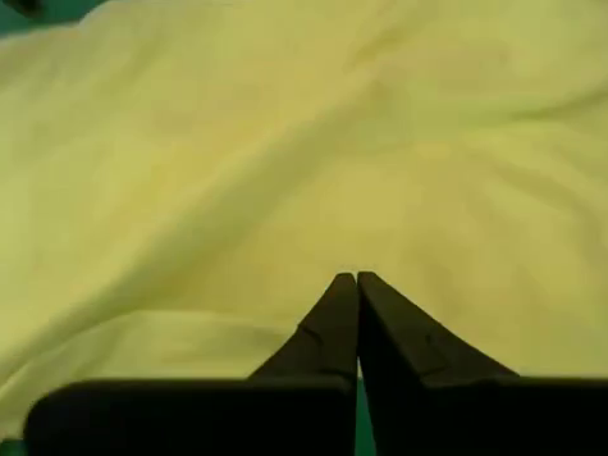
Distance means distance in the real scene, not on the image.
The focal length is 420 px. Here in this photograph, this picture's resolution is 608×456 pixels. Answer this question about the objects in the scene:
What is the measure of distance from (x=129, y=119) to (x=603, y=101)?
0.273 metres

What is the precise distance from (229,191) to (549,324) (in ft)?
0.524

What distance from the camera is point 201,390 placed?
34 millimetres

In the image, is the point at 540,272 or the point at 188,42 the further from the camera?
the point at 188,42

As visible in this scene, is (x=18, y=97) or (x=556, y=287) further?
(x=18, y=97)

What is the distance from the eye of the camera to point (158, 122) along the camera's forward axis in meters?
0.257

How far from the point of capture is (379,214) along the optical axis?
208 millimetres

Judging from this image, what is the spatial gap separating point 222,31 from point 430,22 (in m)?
0.135

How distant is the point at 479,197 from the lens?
0.667 feet

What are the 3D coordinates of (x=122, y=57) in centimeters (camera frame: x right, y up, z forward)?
(-12.0, 11.3, 27.8)

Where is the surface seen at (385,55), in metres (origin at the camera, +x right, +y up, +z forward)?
(0.049, 0.103, 0.247)

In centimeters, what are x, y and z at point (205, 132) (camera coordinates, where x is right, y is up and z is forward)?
(-5.7, 5.5, 24.4)

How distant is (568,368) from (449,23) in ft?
0.670

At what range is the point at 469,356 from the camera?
0.063m

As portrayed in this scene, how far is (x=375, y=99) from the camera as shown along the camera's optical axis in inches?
9.08

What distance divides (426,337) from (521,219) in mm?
151

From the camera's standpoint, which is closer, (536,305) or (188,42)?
(536,305)

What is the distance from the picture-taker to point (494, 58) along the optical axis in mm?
238

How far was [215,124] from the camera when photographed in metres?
0.249

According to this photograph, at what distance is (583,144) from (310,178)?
14.3 centimetres

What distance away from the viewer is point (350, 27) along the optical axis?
26.1 centimetres
